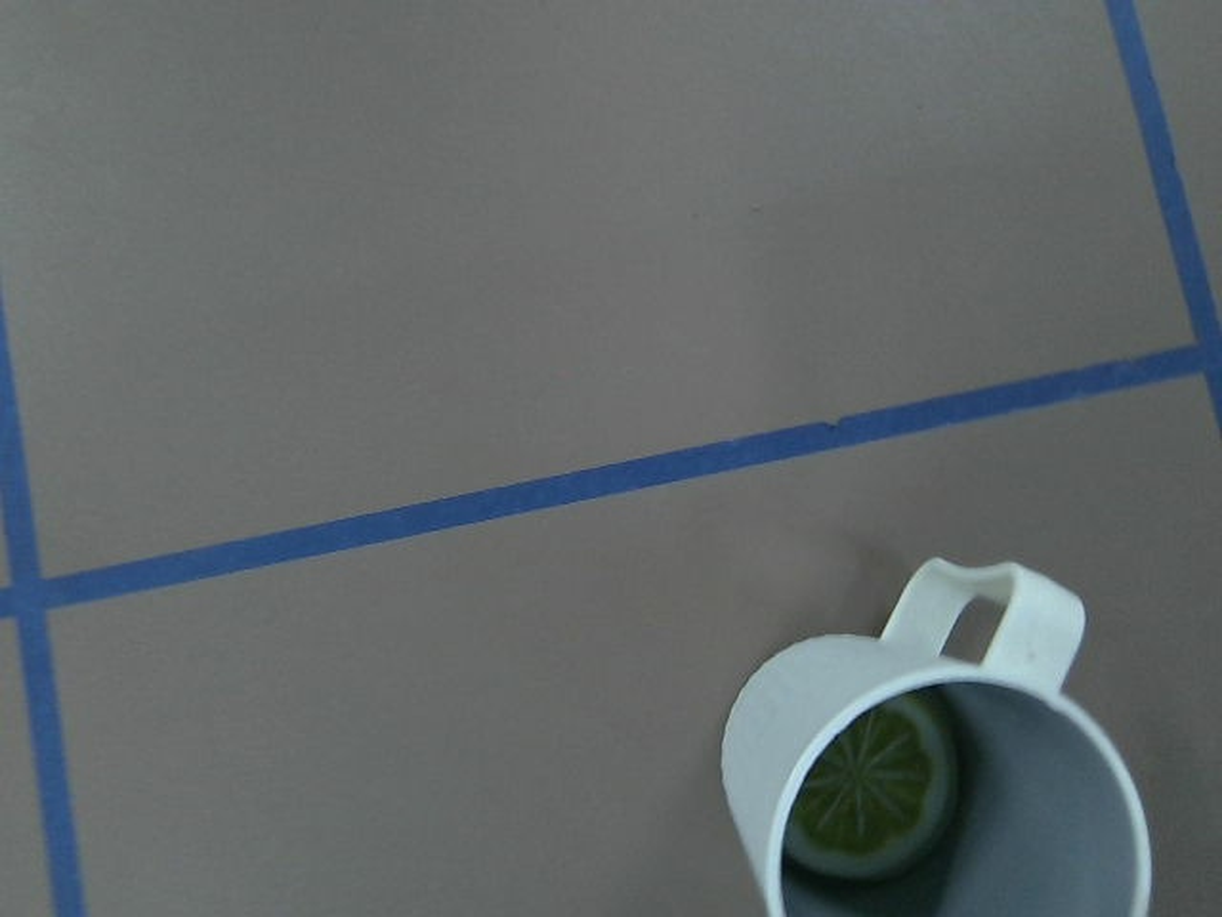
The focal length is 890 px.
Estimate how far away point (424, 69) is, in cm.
30.6
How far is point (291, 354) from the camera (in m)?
0.297
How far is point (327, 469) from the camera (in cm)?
29.4
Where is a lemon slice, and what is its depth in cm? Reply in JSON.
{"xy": [871, 810], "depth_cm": 28.1}
